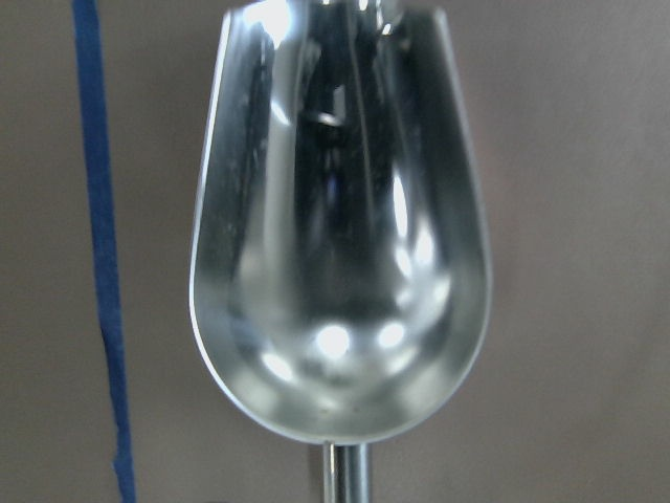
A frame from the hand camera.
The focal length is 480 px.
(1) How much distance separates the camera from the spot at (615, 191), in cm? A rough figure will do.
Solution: Approximately 19 centimeters.
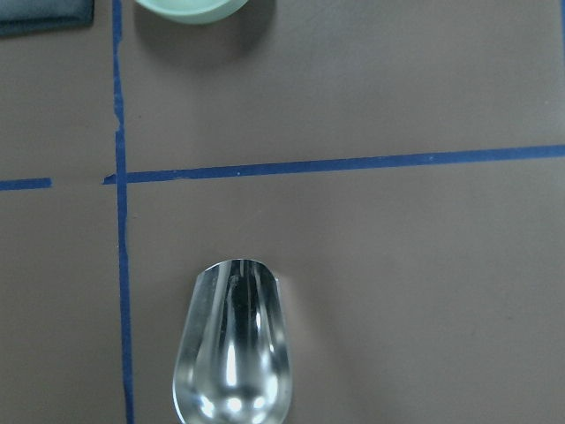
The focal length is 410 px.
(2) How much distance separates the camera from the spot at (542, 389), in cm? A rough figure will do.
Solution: Approximately 34 centimeters.
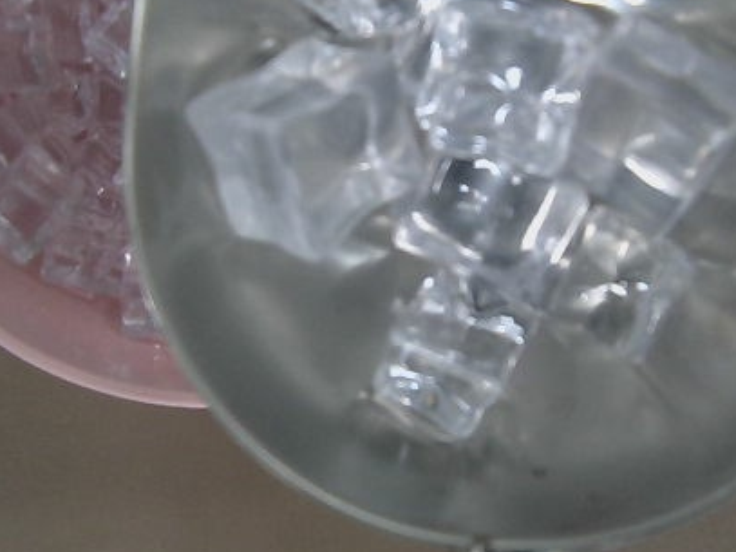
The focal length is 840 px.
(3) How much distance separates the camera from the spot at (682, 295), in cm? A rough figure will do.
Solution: Approximately 15 centimeters.
